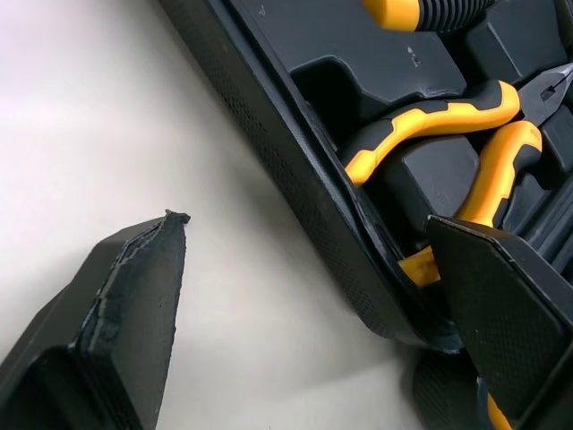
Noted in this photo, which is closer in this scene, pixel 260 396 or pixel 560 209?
pixel 260 396

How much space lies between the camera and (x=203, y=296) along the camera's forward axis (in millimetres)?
99

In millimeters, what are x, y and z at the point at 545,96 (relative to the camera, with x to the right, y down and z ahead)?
(114, -51, 152)

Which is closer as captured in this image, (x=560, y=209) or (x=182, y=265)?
(x=182, y=265)

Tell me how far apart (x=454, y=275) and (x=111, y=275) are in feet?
0.242

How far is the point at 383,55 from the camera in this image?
118 millimetres

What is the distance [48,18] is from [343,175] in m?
0.097

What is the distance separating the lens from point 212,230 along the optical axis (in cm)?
10.5

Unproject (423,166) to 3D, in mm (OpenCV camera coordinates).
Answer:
(45, -15, 115)

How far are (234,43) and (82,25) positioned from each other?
0.054m

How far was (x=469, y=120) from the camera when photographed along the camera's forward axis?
12.4 cm

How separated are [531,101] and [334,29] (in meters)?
0.095

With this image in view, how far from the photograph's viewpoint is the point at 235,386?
97 millimetres

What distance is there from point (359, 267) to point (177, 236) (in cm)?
4.8

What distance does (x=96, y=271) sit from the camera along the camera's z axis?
0.204 ft

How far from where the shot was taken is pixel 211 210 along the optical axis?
107 millimetres

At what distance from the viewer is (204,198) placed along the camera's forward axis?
0.351 feet

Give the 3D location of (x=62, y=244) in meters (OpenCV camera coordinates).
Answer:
(-0.056, 0.008, 0.088)

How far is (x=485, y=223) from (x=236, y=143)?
0.278ft

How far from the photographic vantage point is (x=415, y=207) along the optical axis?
112mm
